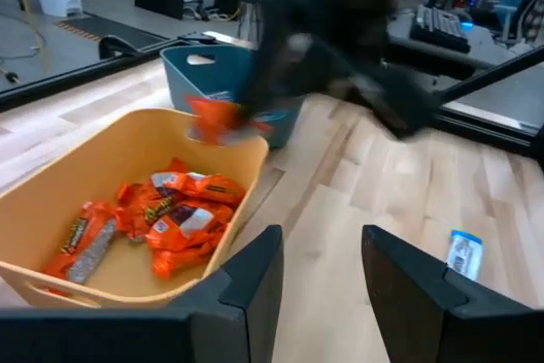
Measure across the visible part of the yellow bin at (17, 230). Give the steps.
Physical span ~ 21.2 cm
Opposite edges: (18, 292), (255, 138)
Span in pixels = sqrt((255 - 18)**2 + (292 - 138)**2) = 283 px
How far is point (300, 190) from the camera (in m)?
0.40
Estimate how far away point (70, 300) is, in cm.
19.1
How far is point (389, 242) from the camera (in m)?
0.09
